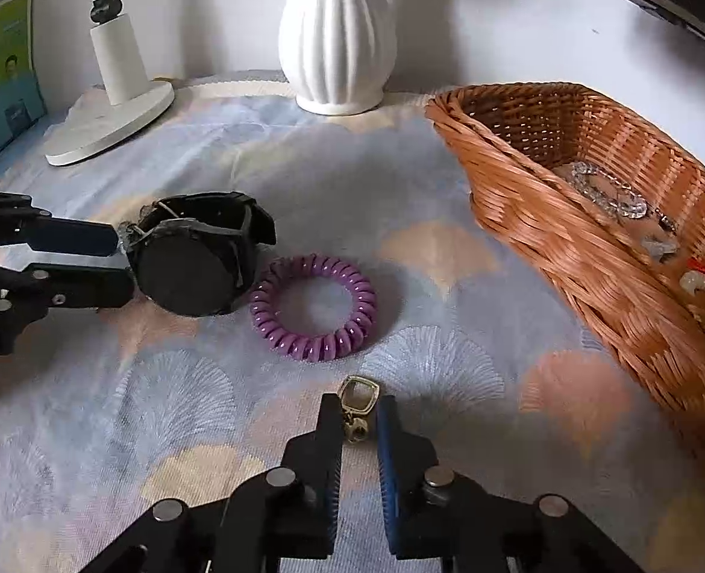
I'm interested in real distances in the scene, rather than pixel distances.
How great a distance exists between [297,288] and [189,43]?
0.381 meters

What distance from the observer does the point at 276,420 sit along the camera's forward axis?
0.124 metres

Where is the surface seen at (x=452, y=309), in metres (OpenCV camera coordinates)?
(0.043, 0.010, 0.156)

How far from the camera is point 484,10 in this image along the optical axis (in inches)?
9.80

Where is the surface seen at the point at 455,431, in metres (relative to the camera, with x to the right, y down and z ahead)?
(0.037, 0.051, 0.121)

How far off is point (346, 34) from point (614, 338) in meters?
0.250

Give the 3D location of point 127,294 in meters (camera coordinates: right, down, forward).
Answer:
(-0.105, 0.002, 0.150)

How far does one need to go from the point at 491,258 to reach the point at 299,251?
96 mm

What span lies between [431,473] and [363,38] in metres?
0.267

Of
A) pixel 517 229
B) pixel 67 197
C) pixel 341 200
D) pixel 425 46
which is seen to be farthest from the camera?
pixel 425 46

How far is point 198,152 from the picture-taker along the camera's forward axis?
25.0cm

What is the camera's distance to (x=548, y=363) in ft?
0.453

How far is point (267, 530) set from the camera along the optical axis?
6.0 cm

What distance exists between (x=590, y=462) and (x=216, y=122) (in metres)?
0.341

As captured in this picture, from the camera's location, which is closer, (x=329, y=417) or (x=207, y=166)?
(x=329, y=417)

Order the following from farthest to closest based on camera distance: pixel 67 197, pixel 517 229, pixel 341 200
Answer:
pixel 67 197 → pixel 341 200 → pixel 517 229

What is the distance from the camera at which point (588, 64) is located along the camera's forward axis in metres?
0.247

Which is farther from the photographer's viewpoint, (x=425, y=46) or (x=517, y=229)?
(x=425, y=46)

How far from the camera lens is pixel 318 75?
247 millimetres

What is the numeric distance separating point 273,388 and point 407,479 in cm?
6.9

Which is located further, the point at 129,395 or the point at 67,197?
the point at 67,197

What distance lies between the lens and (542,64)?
26.8 centimetres

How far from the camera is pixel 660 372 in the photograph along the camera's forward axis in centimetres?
11.0
